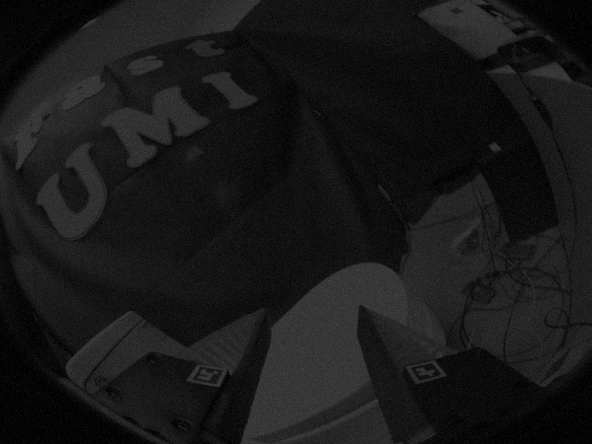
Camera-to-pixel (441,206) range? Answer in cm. Around 97.6 centimetres
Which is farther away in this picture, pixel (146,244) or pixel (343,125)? Pixel (343,125)
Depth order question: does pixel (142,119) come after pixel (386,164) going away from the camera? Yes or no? No
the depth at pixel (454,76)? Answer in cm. Around 55.2 centimetres
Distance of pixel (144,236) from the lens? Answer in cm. Around 55.5 centimetres
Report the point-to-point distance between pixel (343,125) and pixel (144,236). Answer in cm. Around 98.4 centimetres
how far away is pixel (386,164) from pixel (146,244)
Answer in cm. Around 103.9 centimetres
